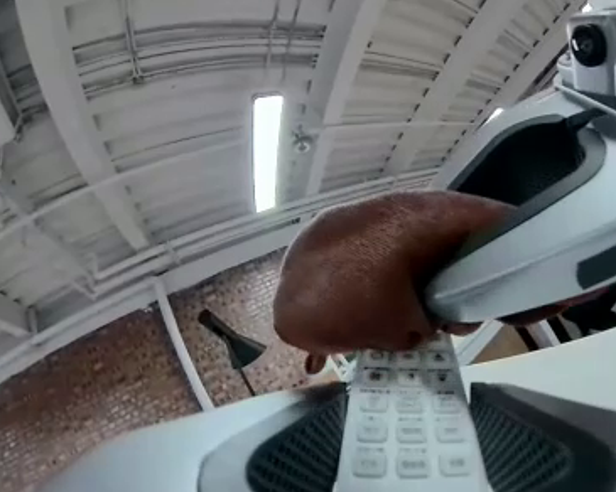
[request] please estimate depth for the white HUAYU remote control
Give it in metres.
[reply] 0.06
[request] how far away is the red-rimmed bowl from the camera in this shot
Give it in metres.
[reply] No red-rimmed bowl in this image
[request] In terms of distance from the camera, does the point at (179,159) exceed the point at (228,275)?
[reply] No
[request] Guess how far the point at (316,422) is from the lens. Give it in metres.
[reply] 0.07
